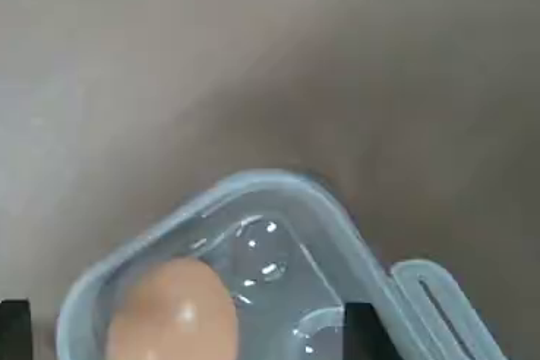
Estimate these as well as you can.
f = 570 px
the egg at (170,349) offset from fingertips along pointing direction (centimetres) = 1.7
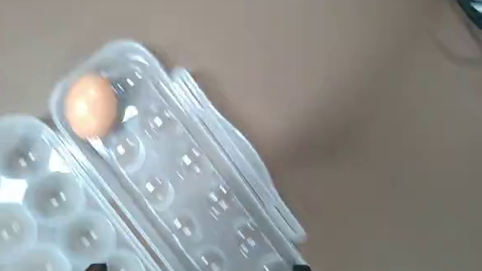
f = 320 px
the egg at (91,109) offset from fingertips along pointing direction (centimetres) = 12.8
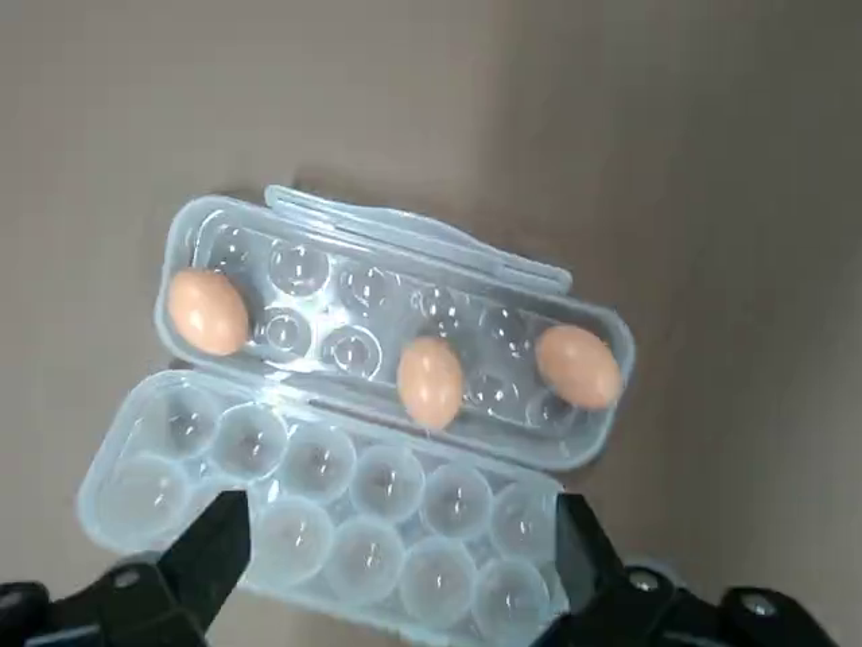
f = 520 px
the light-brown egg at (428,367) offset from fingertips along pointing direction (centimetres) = 16.7
